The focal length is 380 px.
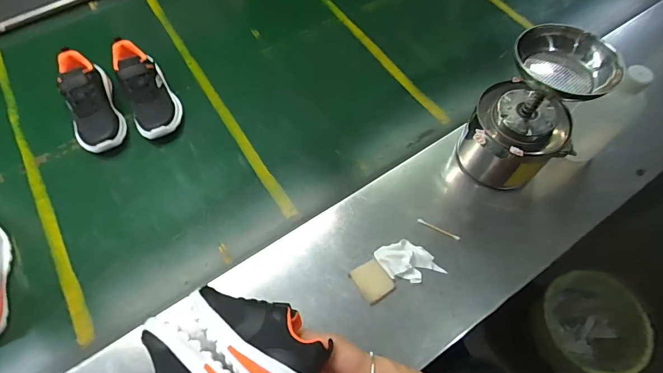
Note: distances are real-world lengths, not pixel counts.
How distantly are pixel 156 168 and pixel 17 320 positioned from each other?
314mm

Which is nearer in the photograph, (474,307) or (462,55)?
(474,307)

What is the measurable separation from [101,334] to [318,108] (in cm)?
54.9

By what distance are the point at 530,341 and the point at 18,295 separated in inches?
53.62

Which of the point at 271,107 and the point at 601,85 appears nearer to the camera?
the point at 601,85

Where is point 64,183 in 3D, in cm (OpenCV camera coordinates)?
(-48.5, -0.5, 69.5)

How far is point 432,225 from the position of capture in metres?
0.622

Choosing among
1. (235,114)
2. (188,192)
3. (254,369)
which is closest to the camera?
(254,369)

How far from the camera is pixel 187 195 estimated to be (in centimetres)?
68.9

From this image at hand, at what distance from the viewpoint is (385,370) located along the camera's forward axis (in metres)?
0.461

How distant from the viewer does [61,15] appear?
2.950 ft

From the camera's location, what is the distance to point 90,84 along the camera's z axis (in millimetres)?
700

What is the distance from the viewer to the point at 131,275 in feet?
2.038

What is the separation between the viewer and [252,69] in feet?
2.758

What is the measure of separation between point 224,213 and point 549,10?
844 mm

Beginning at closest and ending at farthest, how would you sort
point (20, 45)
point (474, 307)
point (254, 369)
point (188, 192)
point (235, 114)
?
point (254, 369), point (474, 307), point (188, 192), point (235, 114), point (20, 45)

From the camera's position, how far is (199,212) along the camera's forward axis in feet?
2.203

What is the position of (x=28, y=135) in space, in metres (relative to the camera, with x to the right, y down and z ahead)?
(-0.605, -0.101, 0.765)

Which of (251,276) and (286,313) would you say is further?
(251,276)

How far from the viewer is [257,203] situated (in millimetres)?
678

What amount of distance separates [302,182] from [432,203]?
0.234m

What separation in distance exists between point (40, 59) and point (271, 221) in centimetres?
68.3

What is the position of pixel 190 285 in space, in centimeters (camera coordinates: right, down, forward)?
(-22.2, 15.6, 60.4)
